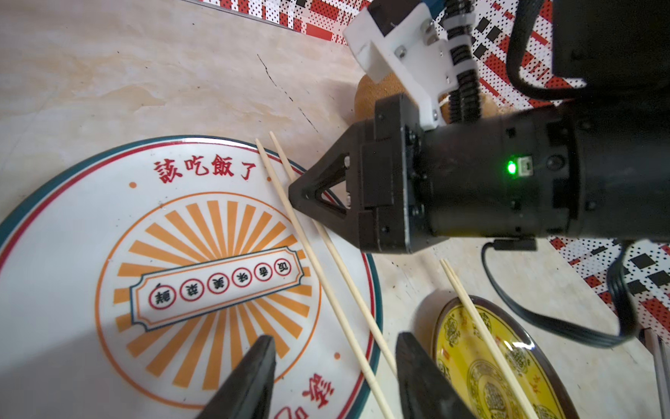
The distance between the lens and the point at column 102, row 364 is 11.7 cm.
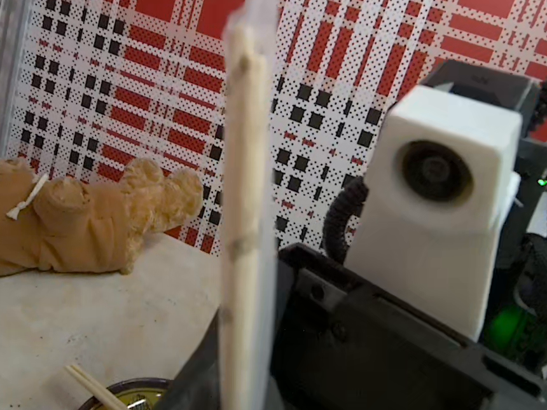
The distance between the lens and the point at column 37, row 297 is 44.2 cm.
